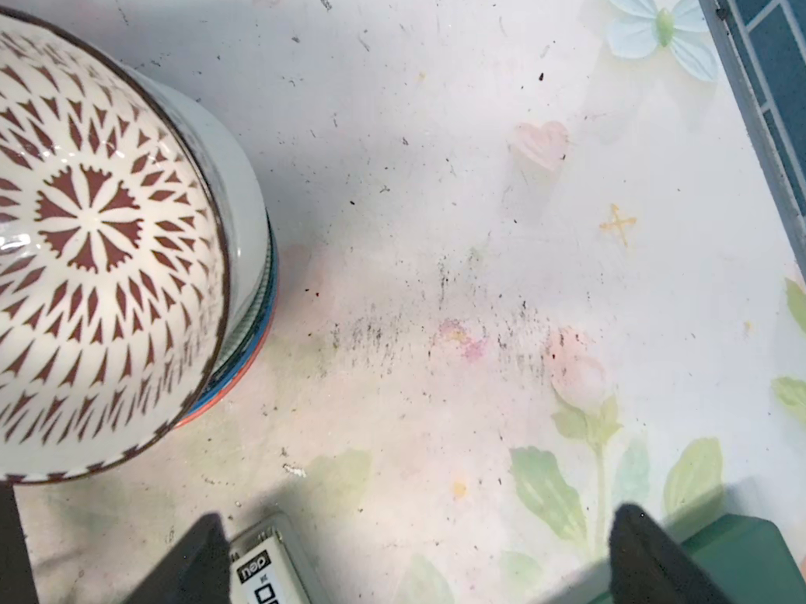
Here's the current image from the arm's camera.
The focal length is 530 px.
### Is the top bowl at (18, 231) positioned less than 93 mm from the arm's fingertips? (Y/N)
N

